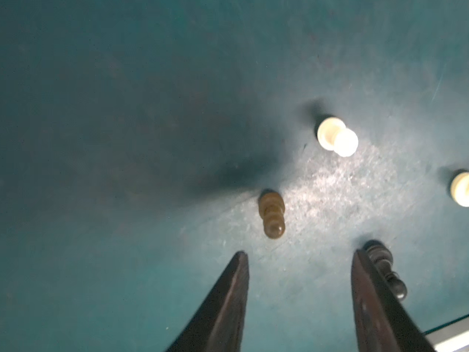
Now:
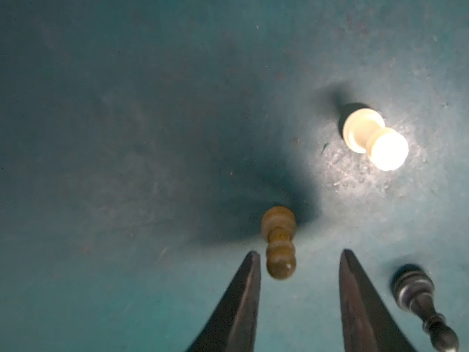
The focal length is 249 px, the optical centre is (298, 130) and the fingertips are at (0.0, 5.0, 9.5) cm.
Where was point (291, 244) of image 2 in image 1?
[281, 216]
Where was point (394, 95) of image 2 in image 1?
[353, 109]
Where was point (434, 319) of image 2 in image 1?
[390, 275]
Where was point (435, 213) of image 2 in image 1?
[389, 198]
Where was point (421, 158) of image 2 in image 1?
[376, 154]
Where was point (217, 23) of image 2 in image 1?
[230, 60]
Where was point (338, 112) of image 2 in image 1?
[313, 120]
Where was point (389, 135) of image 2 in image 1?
[346, 132]
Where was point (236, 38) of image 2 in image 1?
[242, 70]
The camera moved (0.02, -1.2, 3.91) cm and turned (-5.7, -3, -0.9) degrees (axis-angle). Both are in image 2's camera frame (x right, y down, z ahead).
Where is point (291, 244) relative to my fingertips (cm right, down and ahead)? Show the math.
Same point in image 1: (281, 216)
Lens distortion: small
Without the rotation = (281, 216) rotated by (5.7, 3, 0.9) degrees = (293, 189)
Shift in y = 189 - 244 = -55 px
Pixels from centre = 189 - 130 = 59 px
Depth = (focal length · move down - pixels from centre · move ahead) / shift = (249 · (-1.2) - 59 · 3.91) / (-55) = (-298.8 - 230.69) / (-55) = -529.49 / (-55) = 9.6 cm
Right of the camera ≈ -0.3 cm
Down from the camera ≈ 4.1 cm
Offset = (right, down, depth) - fingertips = (-0.3, 4.1, 9.6) - (0.0, 5.0, 9.5) = (-0.3, -0.9, 0.1) cm
Between the fingers? maybe
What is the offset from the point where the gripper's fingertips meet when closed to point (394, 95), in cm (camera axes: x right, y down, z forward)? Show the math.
Same point in image 1: (353, 109)
Lens distortion: small
Without the rotation = (353, 109) rotated by (5.7, 3, 0.9) degrees = (368, 84)
Shift in x = 368 - 394 = -26 px
Pixels from centre = 368 - 298 = 70 px
Depth = (focal length · move right - pixels from centre · move ahead) / shift = (249 · 0.02 - 70 · 3.91) / (-26) = (4.98 - 273.7) / (-26) = -268.72 / (-26) = 10.3 cm
Right of the camera = (x - centre x) · depth / focal length = (394 - 298) · 10.3 / 249 = 4.0 cm
Down from the camera = (y - centre y) · depth / focal length = (95 - 130) · 10.3 / 249 = -1.4 cm
Offset = (right, down, depth) - fingertips = (4.0, -1.4, 10.3) - (0.0, 5.0, 9.5) = (4.0, -6.4, 0.8) cm
Between the fingers? no
